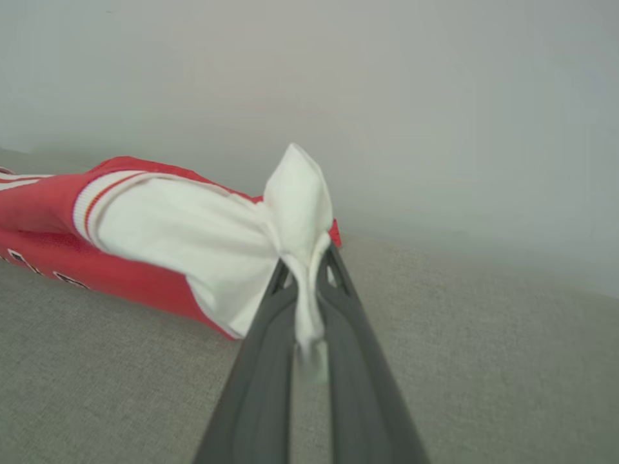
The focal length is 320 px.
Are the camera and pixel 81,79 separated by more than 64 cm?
No
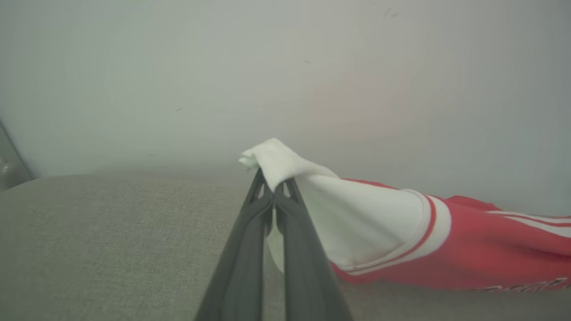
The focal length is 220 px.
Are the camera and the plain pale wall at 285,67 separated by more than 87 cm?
No
